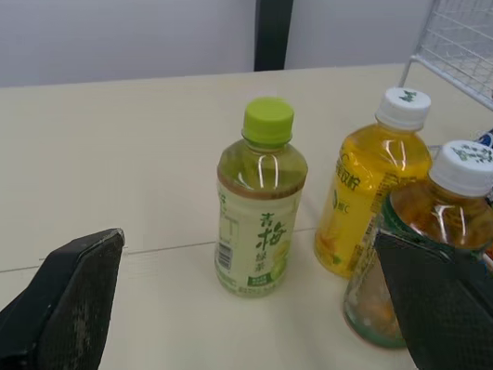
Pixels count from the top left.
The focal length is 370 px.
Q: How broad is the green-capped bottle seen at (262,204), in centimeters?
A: 5.6 centimeters
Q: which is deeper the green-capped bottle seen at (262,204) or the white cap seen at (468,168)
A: the green-capped bottle
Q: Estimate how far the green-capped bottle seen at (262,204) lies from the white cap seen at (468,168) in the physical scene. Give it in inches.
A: 4.4 inches
